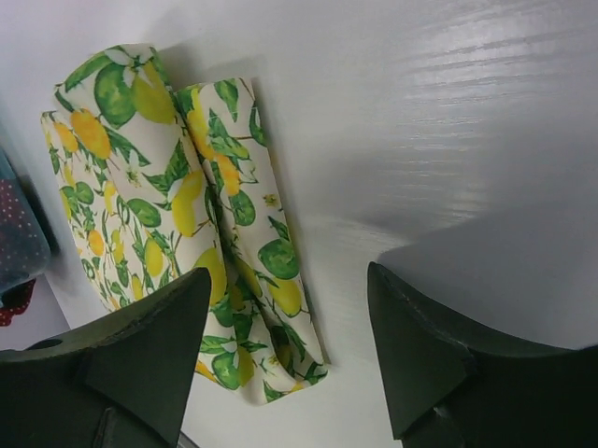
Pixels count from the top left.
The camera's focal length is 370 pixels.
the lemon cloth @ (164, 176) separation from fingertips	66 millimetres
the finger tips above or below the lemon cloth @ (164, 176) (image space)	below
